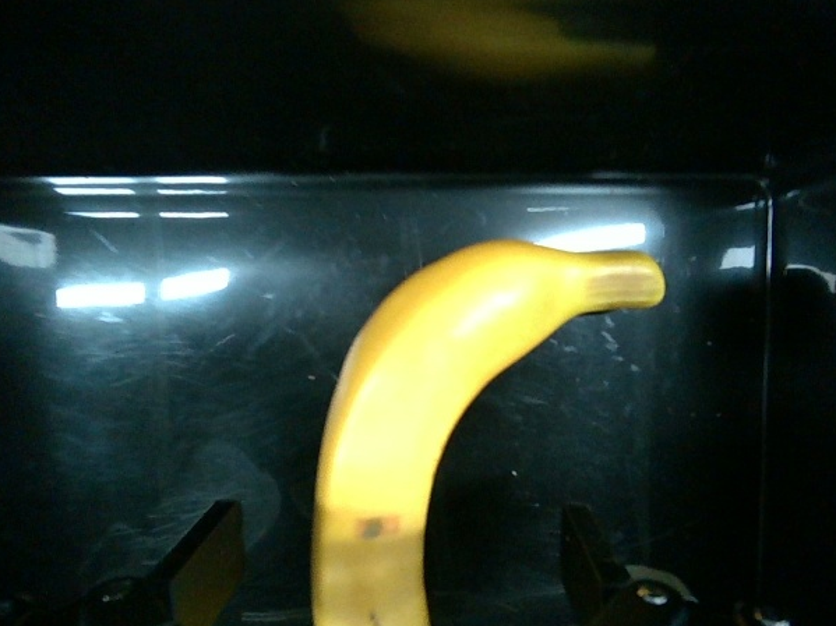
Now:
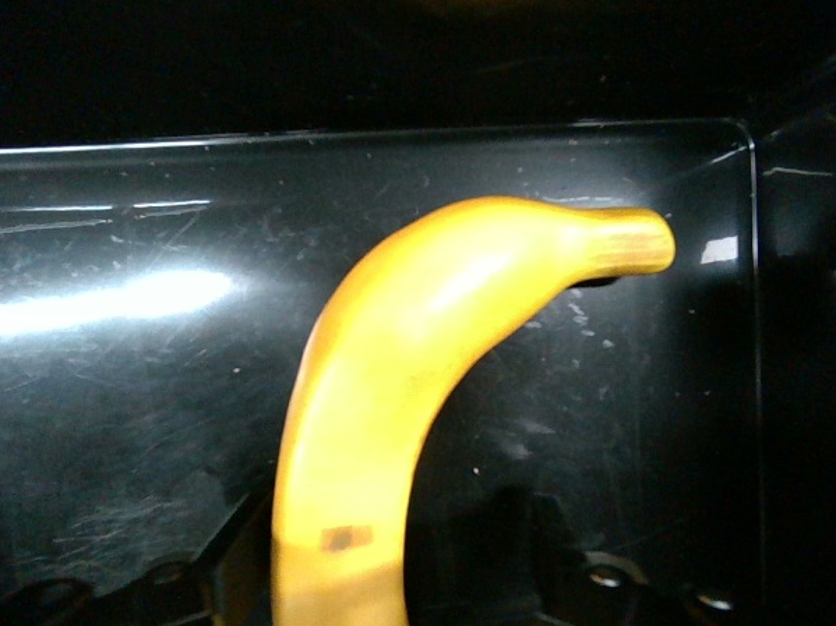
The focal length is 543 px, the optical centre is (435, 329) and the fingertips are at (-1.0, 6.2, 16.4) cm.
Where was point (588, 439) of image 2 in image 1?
[613, 451]
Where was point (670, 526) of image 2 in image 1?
[680, 528]
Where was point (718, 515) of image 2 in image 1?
[722, 519]
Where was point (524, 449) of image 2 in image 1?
[555, 457]
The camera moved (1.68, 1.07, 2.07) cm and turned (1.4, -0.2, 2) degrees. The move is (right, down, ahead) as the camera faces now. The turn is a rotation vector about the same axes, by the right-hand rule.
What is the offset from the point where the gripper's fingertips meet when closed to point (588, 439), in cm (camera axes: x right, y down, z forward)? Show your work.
Match in image 1: (613, 451)
Lens distortion: small
Corrected for the turn = (613, 451) rotated by (-1.4, 0.2, -2) degrees = (621, 459)
Parallax in x = 621 - 588 = 33 px
Pixels from centre = 621 - 435 = 186 px
Depth = (focal length × move right - pixels from centre × move ahead) / parallax = (543 × 1.68 - 186 × 2.07) / 33 = (912.24 - 385.02) / 33 = 527.22 / 33 = 16.0 cm
Right of the camera = (x - centre x) × depth / focal length = (588 - 435) × 16.0 / 543 = 4.5 cm
Down from the camera = (y - centre y) × depth / focal length = (439 - 329) × 16.0 / 543 = 3.2 cm
From the fingertips = (right, down, depth) - fingertips = (4.5, 3.2, 16.0) - (-1.0, 6.2, 16.4) = (5.5, -3.0, -0.4) cm
Between the fingers? no
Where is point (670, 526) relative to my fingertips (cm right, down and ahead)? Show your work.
Match in image 1: (680, 528)
Lens distortion: small
Corrected for the turn = (680, 528) rotated by (-1.4, 0.2, -2) degrees = (692, 535)
Parallax in x = 692 - 670 = 22 px
Pixels from centre = 692 - 435 = 257 px
Depth = (focal length × move right - pixels from centre × move ahead) / parallax = (543 × 1.68 - 257 × 2.07) / 22 = (912.24 - 531.99) / 22 = 380.25 / 22 = 17.3 cm
Right of the camera = (x - centre x) × depth / focal length = (670 - 435) × 17.3 / 543 = 7.5 cm
Down from the camera = (y - centre y) × depth / focal length = (526 - 329) × 17.3 / 543 = 6.3 cm
From the fingertips = (right, down, depth) - fingertips = (7.5, 6.3, 17.3) - (-1.0, 6.2, 16.4) = (8.5, 0.1, 0.9) cm
Between the fingers? no
